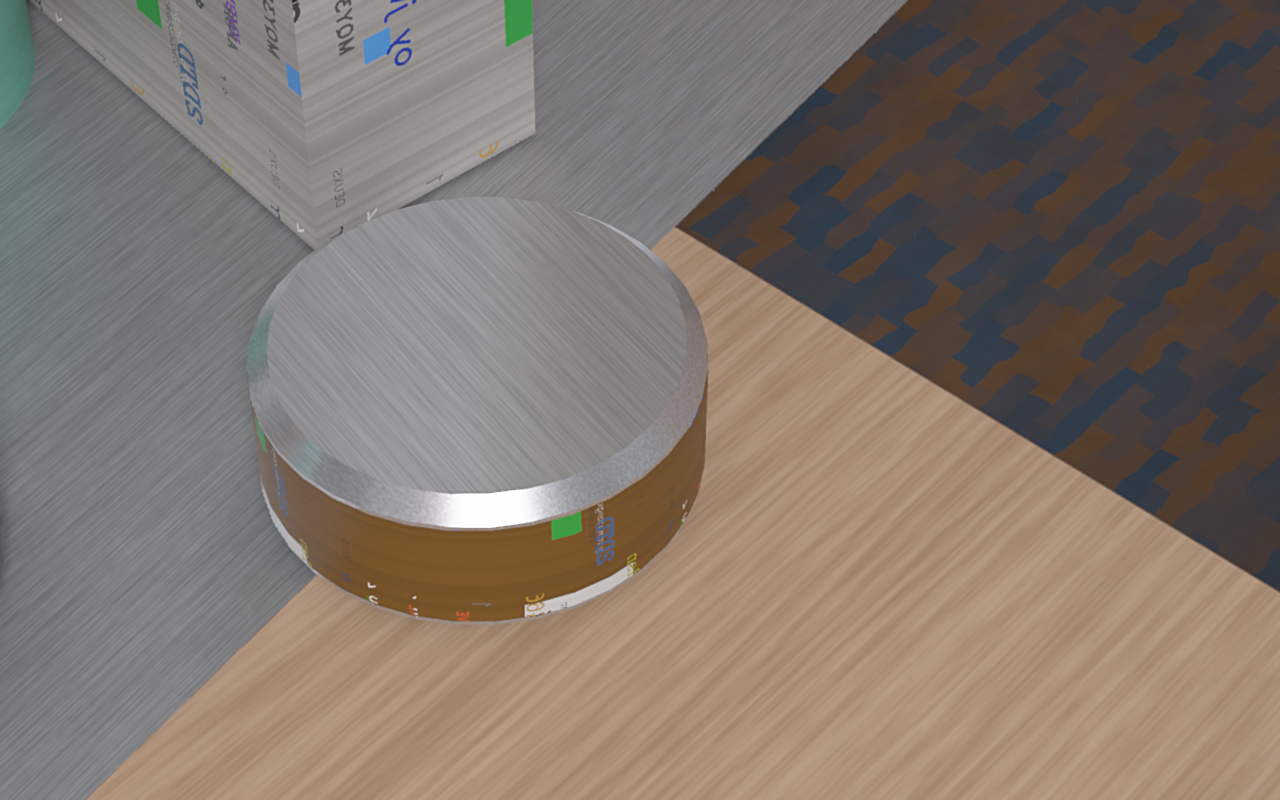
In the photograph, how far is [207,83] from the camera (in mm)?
569

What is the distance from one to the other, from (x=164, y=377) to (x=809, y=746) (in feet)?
0.502

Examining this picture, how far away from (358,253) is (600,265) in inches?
1.81

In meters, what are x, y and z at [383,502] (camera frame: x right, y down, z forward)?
(-0.045, 0.018, 0.478)

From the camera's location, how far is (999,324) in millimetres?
1762

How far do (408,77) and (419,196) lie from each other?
0.033 metres

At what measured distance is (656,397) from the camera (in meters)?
0.493

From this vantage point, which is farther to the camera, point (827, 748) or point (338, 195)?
point (338, 195)

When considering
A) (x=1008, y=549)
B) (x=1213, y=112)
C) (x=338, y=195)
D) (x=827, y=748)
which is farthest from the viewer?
(x=1213, y=112)

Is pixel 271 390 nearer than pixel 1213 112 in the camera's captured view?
Yes

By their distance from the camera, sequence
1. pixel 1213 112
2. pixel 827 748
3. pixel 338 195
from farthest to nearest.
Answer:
pixel 1213 112 → pixel 338 195 → pixel 827 748

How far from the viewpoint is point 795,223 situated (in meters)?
1.826

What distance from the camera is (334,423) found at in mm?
487

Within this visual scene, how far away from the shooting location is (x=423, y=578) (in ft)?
1.600

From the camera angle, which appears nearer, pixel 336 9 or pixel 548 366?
pixel 548 366

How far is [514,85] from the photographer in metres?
0.580

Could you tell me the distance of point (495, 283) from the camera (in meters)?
0.513

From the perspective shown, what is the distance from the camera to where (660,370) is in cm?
49.7

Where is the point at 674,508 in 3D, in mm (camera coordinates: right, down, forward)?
(6, 20, 504)

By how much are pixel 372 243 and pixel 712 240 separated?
130.0 centimetres

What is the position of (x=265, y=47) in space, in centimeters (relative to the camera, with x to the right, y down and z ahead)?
(-7.4, -6.9, 53.9)

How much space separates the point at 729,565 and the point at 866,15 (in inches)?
6.58
